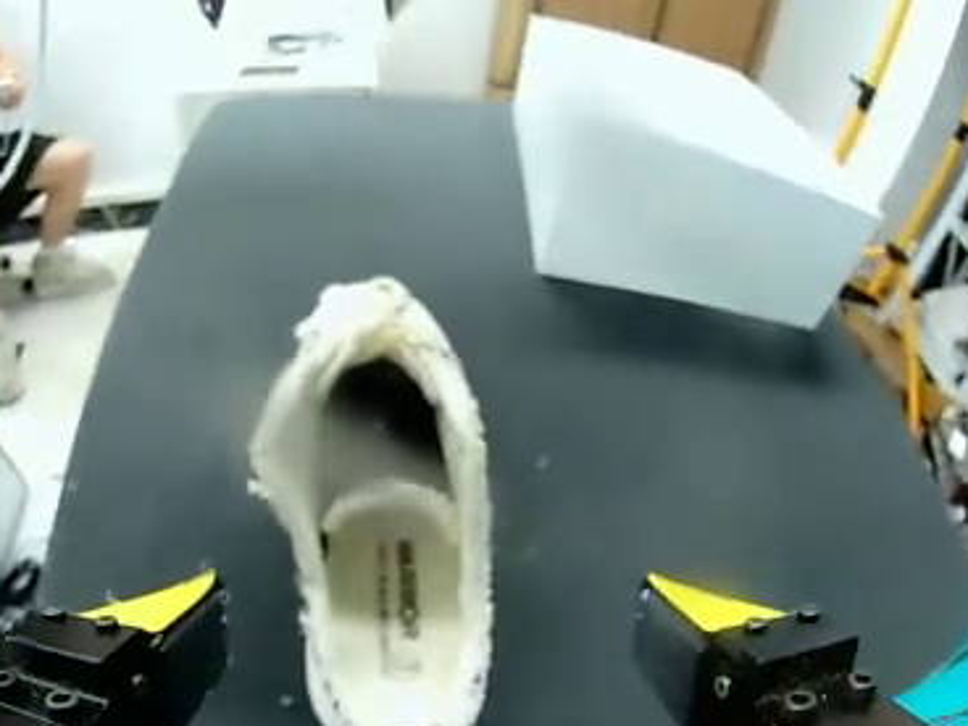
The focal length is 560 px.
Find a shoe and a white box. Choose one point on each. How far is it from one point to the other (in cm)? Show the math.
Shoe: at (369, 464), depth ≈ 23.4 cm
White box: at (674, 188), depth ≈ 36.5 cm
Difference across the image ≈ 27.2 cm
Depth difference = 36.5 - 23.4 = 13.1 cm
Distance = √(difference across the image² + depth difference²) = √(27.2² + 13.1²) = 30.2 cm
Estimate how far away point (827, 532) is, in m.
0.306
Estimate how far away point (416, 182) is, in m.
0.521
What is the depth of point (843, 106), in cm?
133.0
